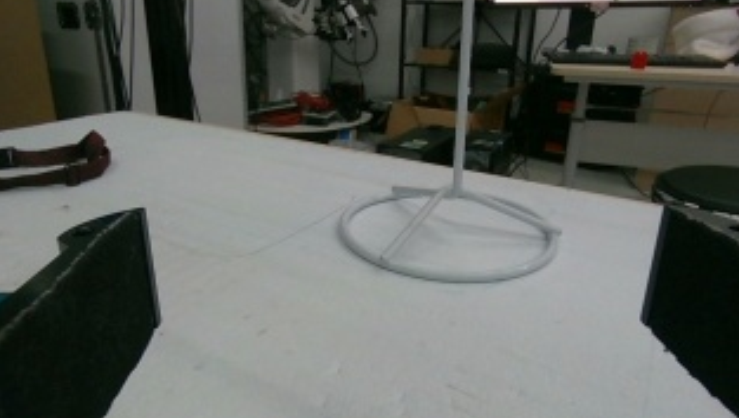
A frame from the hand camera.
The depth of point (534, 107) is 284 cm.
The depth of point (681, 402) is 19 cm.
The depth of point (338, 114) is 324 cm.
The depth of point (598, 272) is 29 cm.
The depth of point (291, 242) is 32 cm.
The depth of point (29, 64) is 178 cm.
